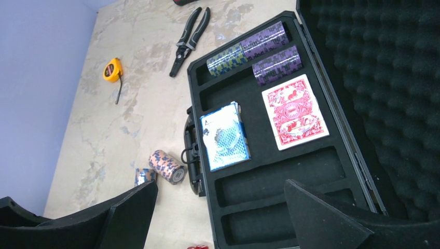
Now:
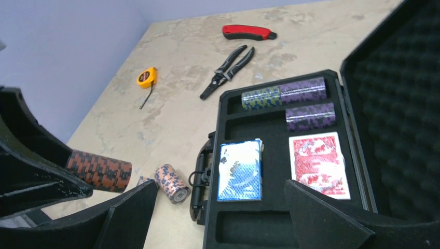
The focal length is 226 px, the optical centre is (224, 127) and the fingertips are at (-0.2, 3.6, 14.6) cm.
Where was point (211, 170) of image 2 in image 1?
[198, 144]
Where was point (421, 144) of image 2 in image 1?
[383, 63]
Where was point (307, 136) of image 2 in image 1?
[278, 86]
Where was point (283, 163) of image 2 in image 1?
[261, 118]
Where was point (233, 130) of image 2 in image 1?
[209, 99]
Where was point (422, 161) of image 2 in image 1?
[386, 80]
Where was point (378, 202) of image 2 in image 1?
[355, 131]
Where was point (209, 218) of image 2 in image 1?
[208, 189]
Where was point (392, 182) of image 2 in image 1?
[363, 107]
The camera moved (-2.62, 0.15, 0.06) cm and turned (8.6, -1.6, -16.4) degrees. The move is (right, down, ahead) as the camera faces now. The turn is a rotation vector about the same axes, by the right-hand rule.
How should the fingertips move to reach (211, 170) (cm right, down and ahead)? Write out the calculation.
Same point in image 1: (198, 144)
Lens distortion: small
With the camera's turn undone = (198, 144) rotated by (-8.6, 1.6, 16.4) degrees = (195, 171)
Shift in x = 195 - 211 = -16 px
Pixels from centre = 195 - 224 = -29 px
Depth = (focal length × move right - pixels from centre × move ahead) / shift = (226 × (-2.62) - (-29) × 0.06) / (-16) = (-592.12 - (-1.74)) / (-16) = -590.38 / (-16) = 36.9 cm
Right of the camera = (x - centre x) × depth / focal length = (211 - 224) × 36.9 / 226 = -2.1 cm
Down from the camera = (y - centre y) × depth / focal length = (170 - 127) × 36.9 / 226 = 7.0 cm
Offset = (right, down, depth) - fingertips = (-2.1, 7.0, 36.9) - (-0.2, 3.6, 14.6) = (-1.9, 3.4, 22.3) cm
Between the fingers? no
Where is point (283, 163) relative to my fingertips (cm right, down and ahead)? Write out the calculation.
Same point in image 1: (261, 118)
Lens distortion: small
With the camera's turn undone = (261, 118) rotated by (-8.6, 1.6, 16.4) degrees = (264, 164)
Shift in x = 264 - 283 = -19 px
Pixels from centre = 264 - 224 = 40 px
Depth = (focal length × move right - pixels from centre × move ahead) / shift = (226 × (-2.62) - 40 × 0.06) / (-19) = (-592.12 - 2.4) / (-19) = -594.52 / (-19) = 31.3 cm
Right of the camera = (x - centre x) × depth / focal length = (283 - 224) × 31.3 / 226 = 8.2 cm
Down from the camera = (y - centre y) × depth / focal length = (163 - 127) × 31.3 / 226 = 5.0 cm
Offset = (right, down, depth) - fingertips = (8.2, 5.0, 31.3) - (-0.2, 3.6, 14.6) = (8.4, 1.4, 16.7) cm
Between the fingers? no
